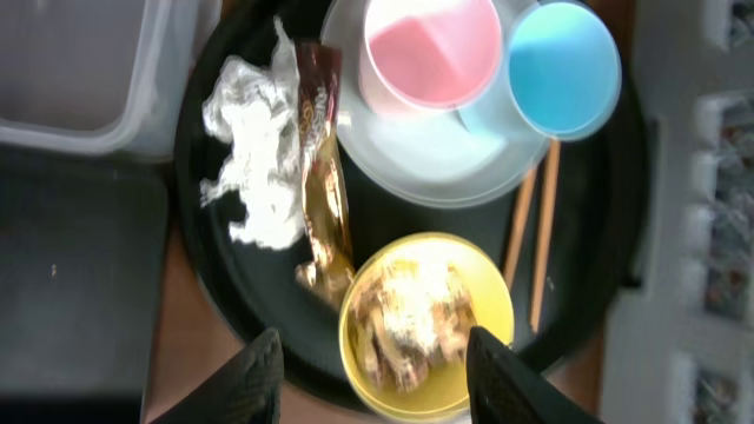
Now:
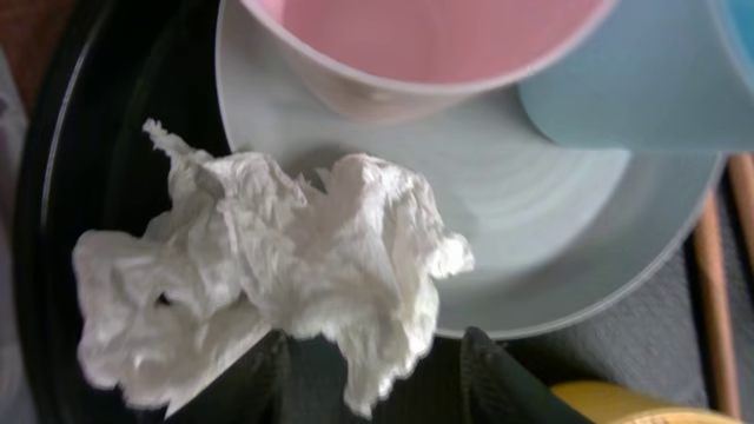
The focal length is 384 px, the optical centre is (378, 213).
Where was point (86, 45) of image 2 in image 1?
out of view
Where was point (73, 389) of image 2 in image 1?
[189, 132]
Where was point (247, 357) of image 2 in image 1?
on the gripper
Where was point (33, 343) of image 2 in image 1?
[188, 98]
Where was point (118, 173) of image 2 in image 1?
[251, 43]
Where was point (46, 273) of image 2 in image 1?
[208, 69]
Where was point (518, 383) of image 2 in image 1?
on the gripper
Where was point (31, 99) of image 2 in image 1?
out of view
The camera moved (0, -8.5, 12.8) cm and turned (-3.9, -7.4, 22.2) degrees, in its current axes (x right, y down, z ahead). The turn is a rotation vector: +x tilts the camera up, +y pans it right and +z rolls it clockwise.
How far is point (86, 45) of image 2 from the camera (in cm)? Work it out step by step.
Match in image 1: out of view, so can't triangulate
Depth by eye ≈ 12.2 cm
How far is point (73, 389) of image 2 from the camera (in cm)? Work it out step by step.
Match in image 1: (189, 132)
Lens distortion: small
Without the rotation = (189, 132) rotated by (3.9, 7.4, -22.2) degrees = (224, 175)
Parallax in y = 175 − 389 = -214 px
Pixels from centre = 175 − 213 = -38 px
Depth = (focal length × move down − pixels from centre × move ahead) ÷ parallax = (384 × (-8.5) − (-38) × 12.8) ÷ (-214) = (-3264 − (-486.4)) ÷ (-214) = -2777.6 ÷ (-214) = 13.0 cm
